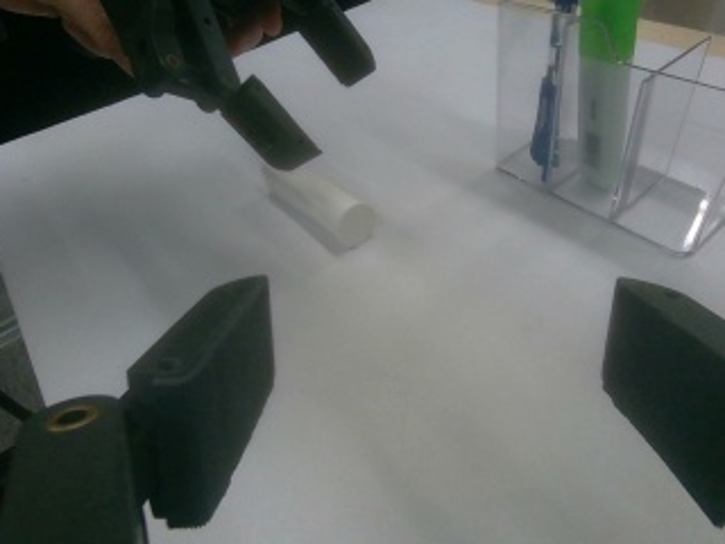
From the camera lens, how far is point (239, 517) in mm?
184

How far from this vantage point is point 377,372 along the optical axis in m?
0.218

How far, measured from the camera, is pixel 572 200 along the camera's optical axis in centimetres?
27.0

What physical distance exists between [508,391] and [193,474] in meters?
0.157

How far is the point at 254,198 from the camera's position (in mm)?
325

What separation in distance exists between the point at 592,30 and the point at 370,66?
11.2 cm

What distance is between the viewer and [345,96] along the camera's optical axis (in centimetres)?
40.7

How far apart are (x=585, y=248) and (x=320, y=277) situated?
140mm

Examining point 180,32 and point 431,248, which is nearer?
point 180,32

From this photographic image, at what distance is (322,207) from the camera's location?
27.4cm

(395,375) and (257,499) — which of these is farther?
(395,375)

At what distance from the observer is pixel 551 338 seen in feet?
0.704

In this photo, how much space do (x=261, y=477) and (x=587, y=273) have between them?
176 mm

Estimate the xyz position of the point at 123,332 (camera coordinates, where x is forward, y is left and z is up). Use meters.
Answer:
(0.260, 0.122, -0.031)

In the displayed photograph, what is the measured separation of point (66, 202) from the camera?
1.166ft

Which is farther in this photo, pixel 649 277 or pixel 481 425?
pixel 649 277

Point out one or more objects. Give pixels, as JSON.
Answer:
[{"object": "clear box", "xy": [694, 146]}]

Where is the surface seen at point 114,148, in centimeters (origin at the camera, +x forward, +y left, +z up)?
(40.2, 19.6, 9.8)
